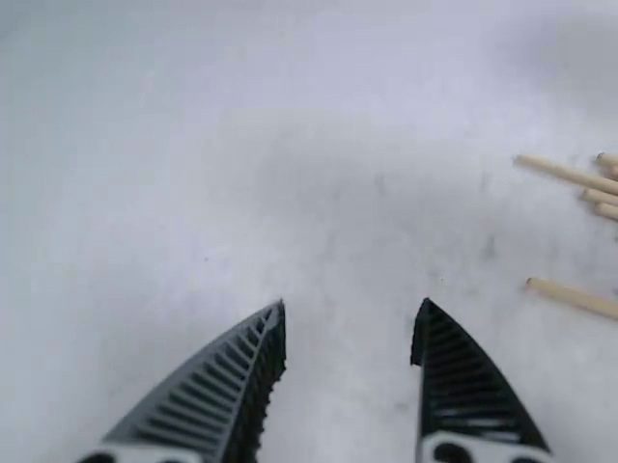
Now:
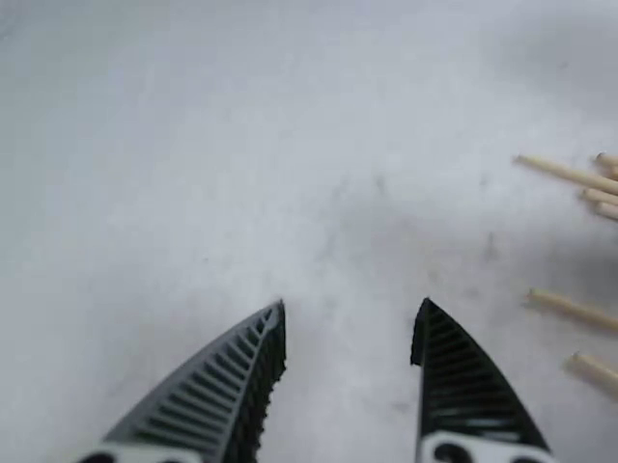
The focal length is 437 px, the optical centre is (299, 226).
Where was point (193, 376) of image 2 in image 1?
on the gripper
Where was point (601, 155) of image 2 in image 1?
[601, 155]
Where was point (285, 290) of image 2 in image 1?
[285, 291]
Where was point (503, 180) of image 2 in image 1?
[503, 180]
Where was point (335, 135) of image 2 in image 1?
[335, 136]
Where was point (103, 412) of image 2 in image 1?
[102, 413]
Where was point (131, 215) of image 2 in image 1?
[131, 216]
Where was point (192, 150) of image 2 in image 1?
[192, 152]
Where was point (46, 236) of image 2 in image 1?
[46, 237]
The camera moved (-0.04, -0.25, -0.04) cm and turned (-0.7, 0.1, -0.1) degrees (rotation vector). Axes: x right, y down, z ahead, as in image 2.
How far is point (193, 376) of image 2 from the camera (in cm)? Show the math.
Match in image 1: it moves with the camera, so can't triangulate
Estimated depth ≈ 9.7 cm
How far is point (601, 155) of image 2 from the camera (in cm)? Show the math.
Match in image 1: (601, 155)
Lens distortion: small
With the camera's turn undone = (601, 155) rotated by (0.7, -0.1, 0.1) degrees = (601, 150)
Disparity in y = 150 - 155 = -5 px, too small to triangulate
Estimated depth ≈ 19.9 cm
